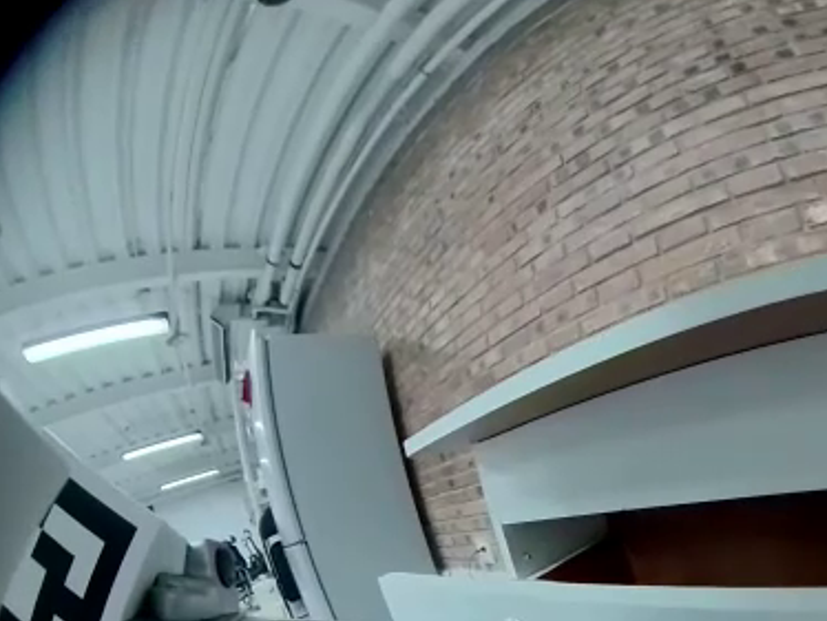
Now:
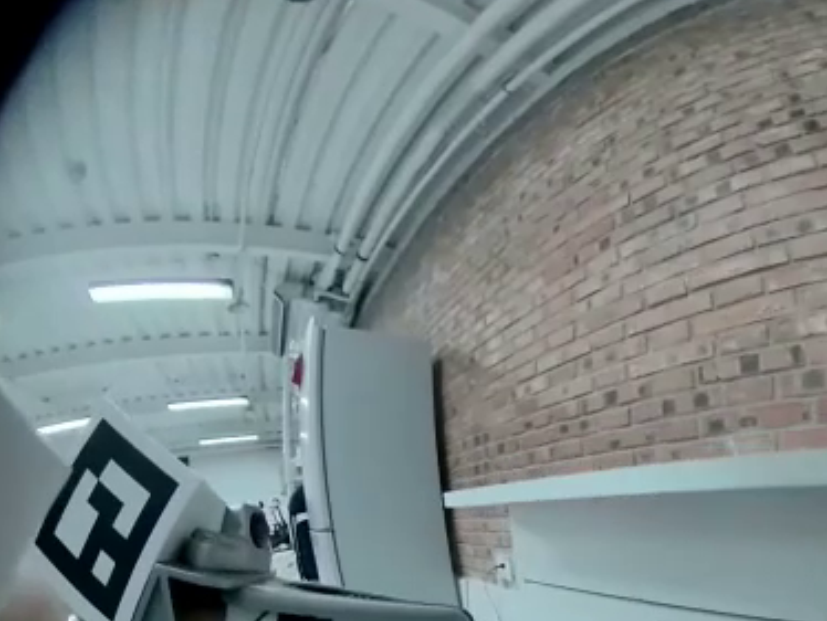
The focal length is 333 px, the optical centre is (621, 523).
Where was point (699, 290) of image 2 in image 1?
[644, 237]
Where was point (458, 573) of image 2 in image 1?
[440, 565]
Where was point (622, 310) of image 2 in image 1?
[568, 268]
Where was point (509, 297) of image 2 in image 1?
[451, 275]
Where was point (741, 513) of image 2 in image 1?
[712, 389]
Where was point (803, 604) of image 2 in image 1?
[791, 471]
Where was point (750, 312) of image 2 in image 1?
[697, 252]
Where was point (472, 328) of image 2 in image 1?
[417, 313]
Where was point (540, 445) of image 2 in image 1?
hidden
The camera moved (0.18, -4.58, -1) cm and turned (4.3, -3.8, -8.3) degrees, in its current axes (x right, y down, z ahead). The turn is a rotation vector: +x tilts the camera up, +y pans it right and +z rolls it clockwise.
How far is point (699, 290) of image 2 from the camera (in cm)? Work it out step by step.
Match in image 1: (644, 237)
Lens distortion: too large to triangulate
Estimated depth ~ 67.4 cm
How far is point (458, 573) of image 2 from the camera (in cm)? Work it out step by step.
Match in image 1: (440, 565)
Lens distortion: too large to triangulate
Estimated depth ~ 155.1 cm
